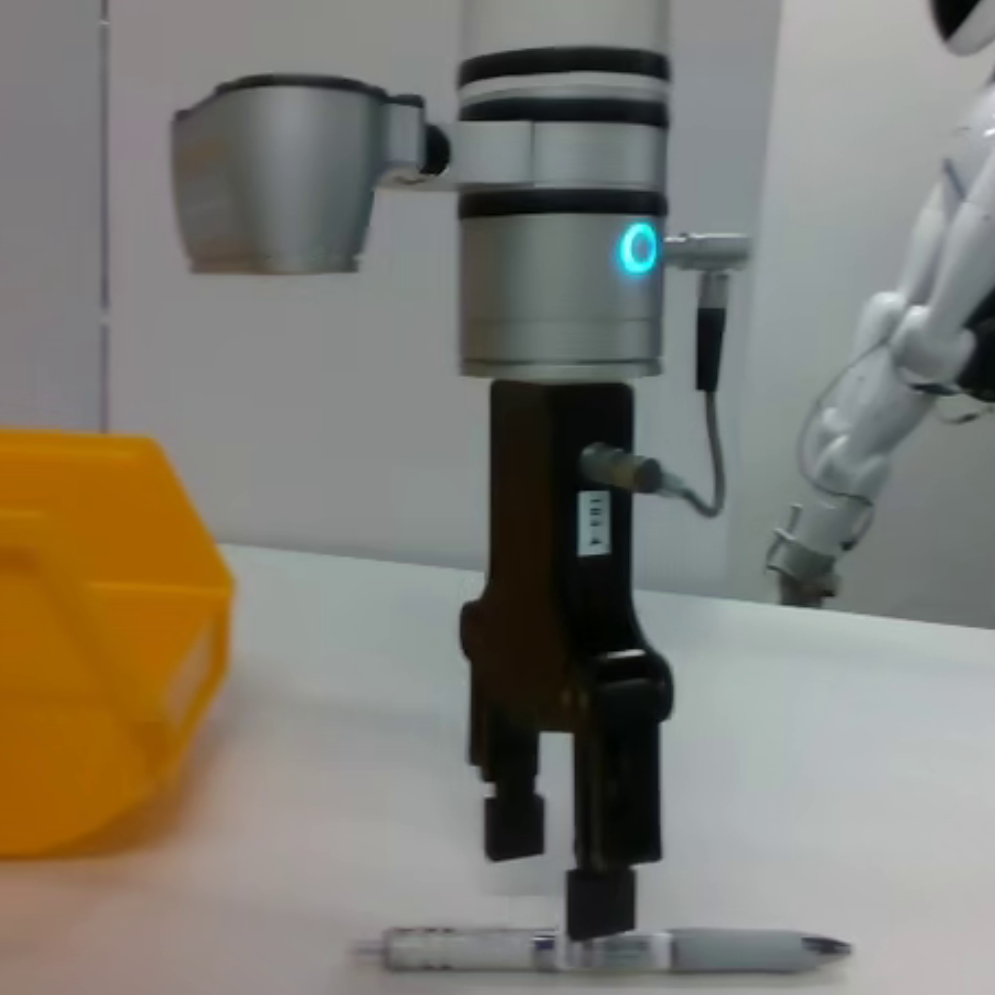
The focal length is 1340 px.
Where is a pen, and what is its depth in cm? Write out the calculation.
Location: (617, 952)
Edge pixels: (359, 949), (848, 953)
Apparent span = √((848 − 359)² + (953 − 949)²) = 489 px
Real span ≈ 14.8 cm
Depth = focal length × real span ÷ apparent span = 1340 × 14.8 ÷ 489 = 40.6 cm
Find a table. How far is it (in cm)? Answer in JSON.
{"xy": [925, 826], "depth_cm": 50.8}
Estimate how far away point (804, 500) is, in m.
2.006
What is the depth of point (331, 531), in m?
0.854
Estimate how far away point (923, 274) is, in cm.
205.5
